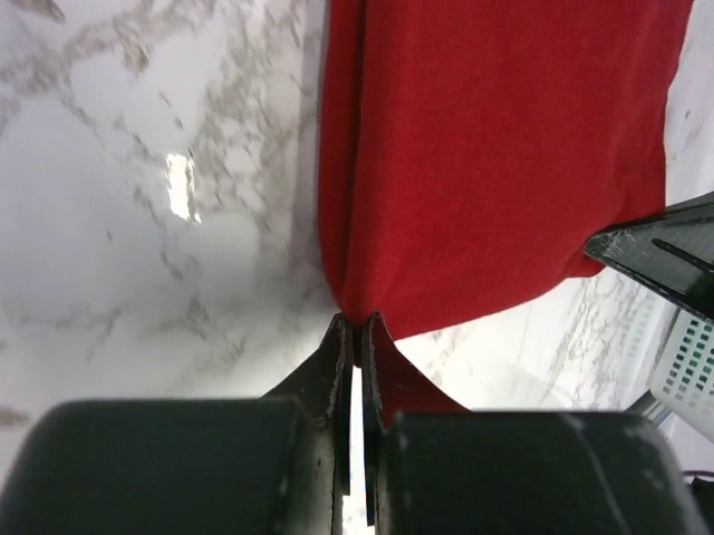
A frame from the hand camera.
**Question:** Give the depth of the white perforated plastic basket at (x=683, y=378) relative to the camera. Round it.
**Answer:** 48 centimeters.

